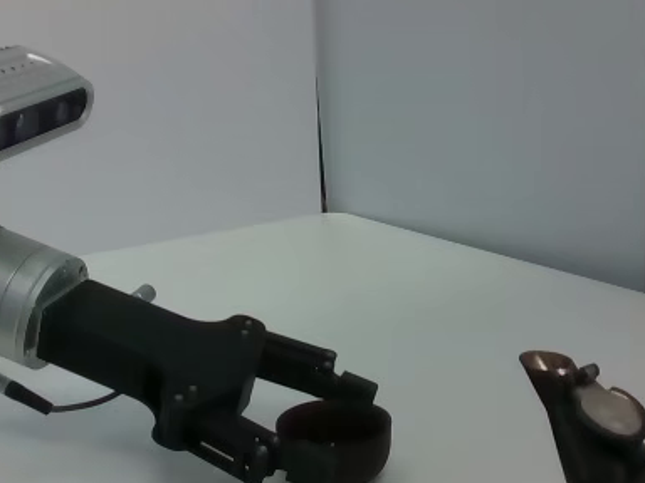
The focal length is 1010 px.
- How far is the surface at (644, 4) to the surface at (360, 282)? Reply in plain English.
- A straight line from the surface at (644, 4) to the surface at (360, 282) would be 0.267 meters long.
- Guess how far the teacup seen at (333, 445) is from the lens. Reply in plain English.
- In this image, the depth of the teacup seen at (333, 445) is roughly 0.425 meters.
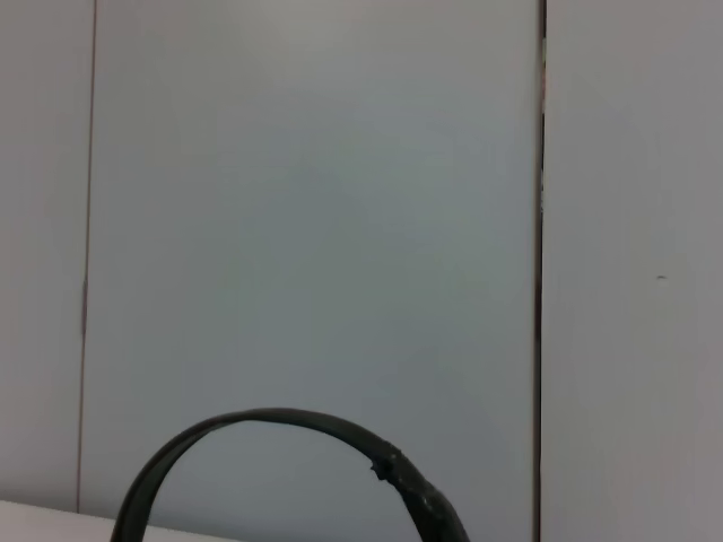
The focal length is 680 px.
- How far is the surface at (242, 215) to the surface at (308, 165)? Reply in plain English.
- A straight line from the surface at (242, 215) to the surface at (308, 165) would be 0.071 meters long.
- Guess how far the surface at (308, 165) is from the lens. Reply in plain English.
- In this image, the depth of the surface at (308, 165) is roughly 0.535 meters.
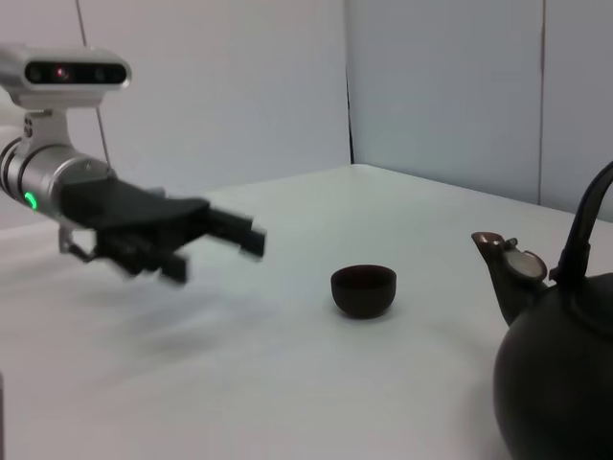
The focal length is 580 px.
- How far is the surface at (104, 356) to the teacup seen at (364, 290)? Reply in plain English.
- A straight line from the surface at (104, 356) to the teacup seen at (364, 290) would be 0.191 meters long.
- Guess how far the teacup seen at (364, 290) is from the lens. Reply in plain English.
- In this image, the depth of the teacup seen at (364, 290) is roughly 0.424 meters.
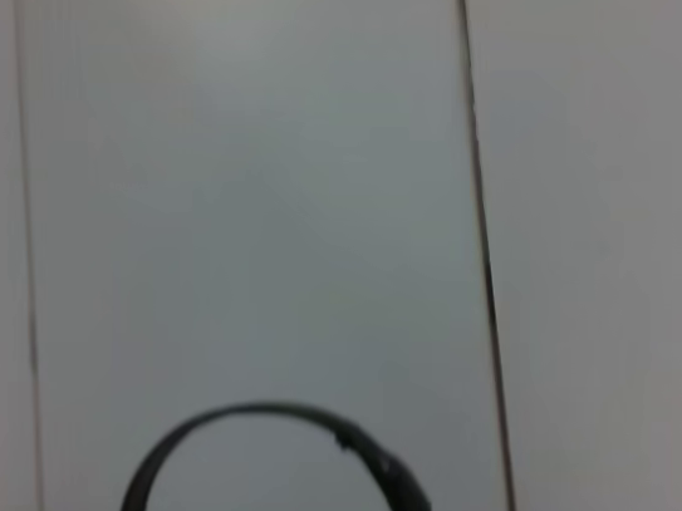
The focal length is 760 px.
- How far is the handle seen at (401, 491) to the surface at (126, 333)? Reply in plain English.
- A straight line from the handle seen at (401, 491) to the surface at (126, 333) would be 0.264 meters long.
- Guess how far the handle seen at (401, 491) is from the lens. Reply in plain English.
- In this image, the depth of the handle seen at (401, 491) is roughly 0.542 meters.
